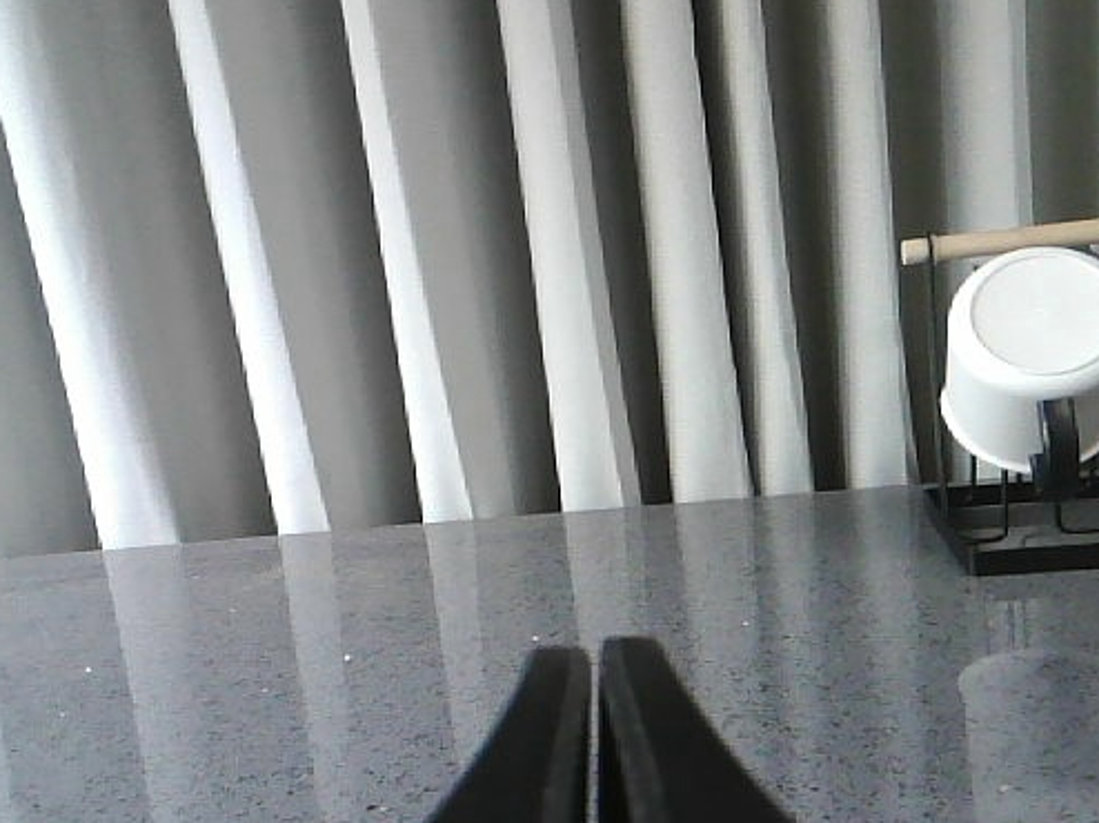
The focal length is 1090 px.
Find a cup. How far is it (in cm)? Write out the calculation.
Position in the image: (1044, 316)
Edges: (1011, 470), (1060, 250)
Size in pixels = √((1060 − 1011)² + (470 − 250)²) = 225 px
True size ≈ 11.8 cm
Depth = focal length × true size ÷ size in pixels = 1090 × 11.8 ÷ 225 = 57.2 cm
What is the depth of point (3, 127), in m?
0.832
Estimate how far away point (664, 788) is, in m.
0.083
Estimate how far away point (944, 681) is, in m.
0.477
